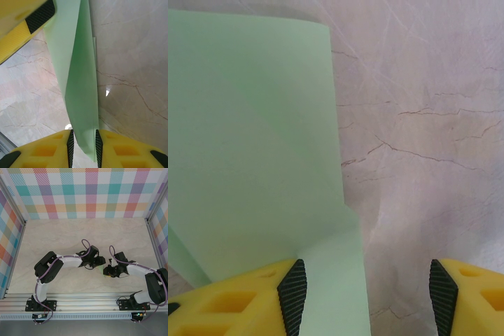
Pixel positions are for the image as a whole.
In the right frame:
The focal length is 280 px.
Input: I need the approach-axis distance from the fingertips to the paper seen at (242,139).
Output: 0.7 in more.
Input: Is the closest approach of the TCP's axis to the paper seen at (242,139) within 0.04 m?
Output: no
